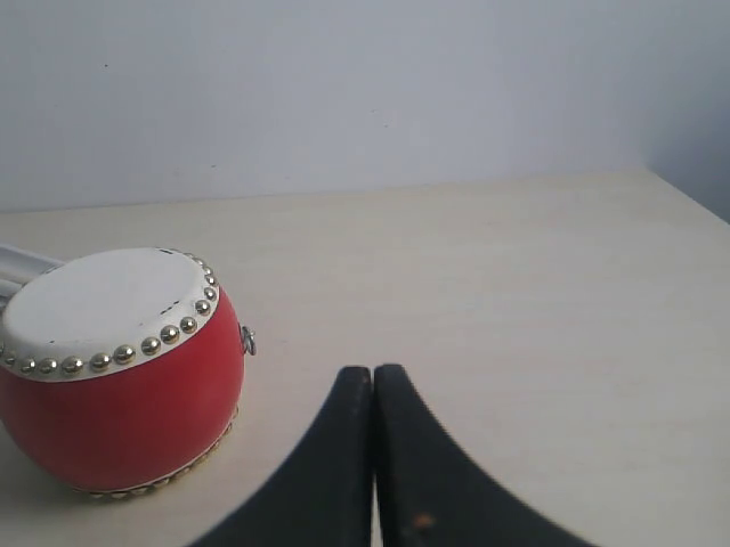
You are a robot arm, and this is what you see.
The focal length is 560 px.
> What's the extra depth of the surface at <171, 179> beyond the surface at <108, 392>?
0.402 m
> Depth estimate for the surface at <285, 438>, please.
0.365 m
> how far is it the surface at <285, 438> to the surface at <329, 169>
0.399 m
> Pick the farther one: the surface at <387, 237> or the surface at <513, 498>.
The surface at <387, 237>
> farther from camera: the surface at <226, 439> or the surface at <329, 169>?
The surface at <329, 169>
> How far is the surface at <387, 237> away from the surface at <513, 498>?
0.526 m
